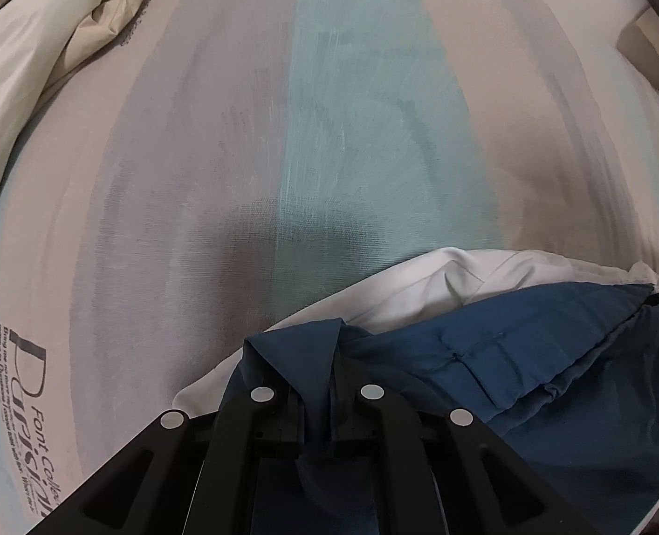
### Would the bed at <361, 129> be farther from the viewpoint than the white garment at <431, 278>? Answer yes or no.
Yes

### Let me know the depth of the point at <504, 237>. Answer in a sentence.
From the lens, the point at <504, 237> is about 16.6 cm away.

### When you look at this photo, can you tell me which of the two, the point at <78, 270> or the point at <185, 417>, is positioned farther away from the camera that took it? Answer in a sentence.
For the point at <78, 270> versus the point at <185, 417>, the deeper object is the point at <78, 270>.

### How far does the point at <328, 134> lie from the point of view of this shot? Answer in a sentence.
Measured from the camera, the point at <328, 134> is 16.8 cm away.

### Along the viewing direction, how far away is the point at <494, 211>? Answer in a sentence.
Relative to the camera, the point at <494, 211> sits at a depth of 16.9 cm.

